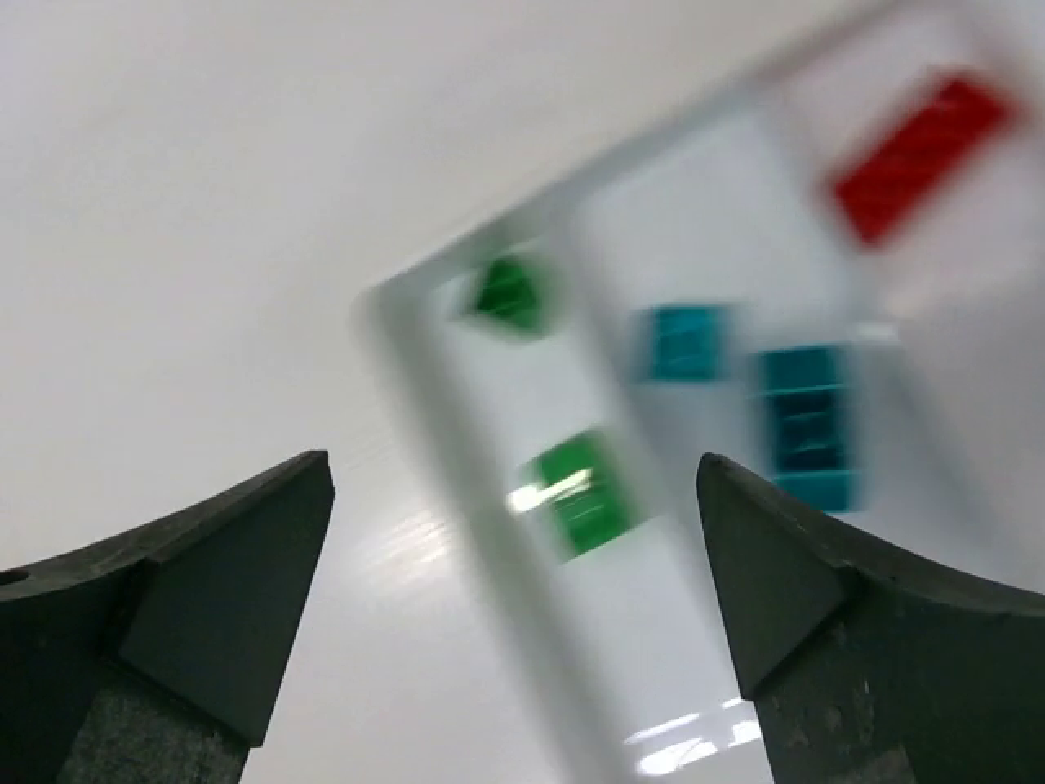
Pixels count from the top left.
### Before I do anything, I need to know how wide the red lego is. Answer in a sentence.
I'd say 1 inch.

